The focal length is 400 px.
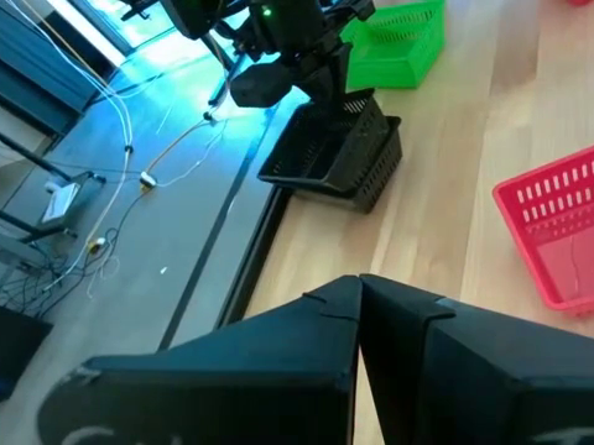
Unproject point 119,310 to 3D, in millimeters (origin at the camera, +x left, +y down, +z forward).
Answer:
(941, 472, 2180)

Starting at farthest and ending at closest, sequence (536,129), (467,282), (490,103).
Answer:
1. (490,103)
2. (536,129)
3. (467,282)

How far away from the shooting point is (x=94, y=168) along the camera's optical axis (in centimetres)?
358.5

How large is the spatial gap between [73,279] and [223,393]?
3024 millimetres

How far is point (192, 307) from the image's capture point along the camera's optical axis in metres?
1.870

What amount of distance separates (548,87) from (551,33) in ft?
0.306

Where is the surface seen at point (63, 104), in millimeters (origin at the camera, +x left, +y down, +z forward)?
(2369, -1202, 4213)

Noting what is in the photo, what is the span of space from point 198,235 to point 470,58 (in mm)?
1844

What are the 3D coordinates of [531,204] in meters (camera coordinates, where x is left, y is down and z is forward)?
(-0.194, -0.015, 0.319)

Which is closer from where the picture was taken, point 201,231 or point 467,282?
point 467,282

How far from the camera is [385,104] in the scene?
1.793 ft

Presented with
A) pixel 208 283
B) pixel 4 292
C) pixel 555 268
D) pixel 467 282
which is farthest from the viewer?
pixel 4 292

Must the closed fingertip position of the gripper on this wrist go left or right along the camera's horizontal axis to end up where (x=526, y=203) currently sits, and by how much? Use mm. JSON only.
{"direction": "right", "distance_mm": 173}

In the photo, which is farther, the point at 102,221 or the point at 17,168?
the point at 17,168

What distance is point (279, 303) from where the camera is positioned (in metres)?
0.450

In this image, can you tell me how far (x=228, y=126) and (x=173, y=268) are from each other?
3.487ft

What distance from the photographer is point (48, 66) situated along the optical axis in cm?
407.4

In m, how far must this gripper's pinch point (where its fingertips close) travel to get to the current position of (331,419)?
0.074

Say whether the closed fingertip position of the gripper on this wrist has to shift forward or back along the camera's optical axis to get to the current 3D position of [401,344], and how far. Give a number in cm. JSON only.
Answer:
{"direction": "back", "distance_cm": 3.7}

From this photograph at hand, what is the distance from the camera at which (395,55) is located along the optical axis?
594 millimetres

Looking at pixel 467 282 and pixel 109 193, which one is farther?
pixel 109 193

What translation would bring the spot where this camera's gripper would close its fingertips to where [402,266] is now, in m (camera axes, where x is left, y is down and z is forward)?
(-0.088, 0.023, 0.282)

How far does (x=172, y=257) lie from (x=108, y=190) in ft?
4.308

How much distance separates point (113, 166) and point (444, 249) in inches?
136.25

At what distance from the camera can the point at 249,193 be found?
2123mm

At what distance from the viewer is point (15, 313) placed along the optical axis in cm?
245.7

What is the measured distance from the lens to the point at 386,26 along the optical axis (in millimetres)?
607
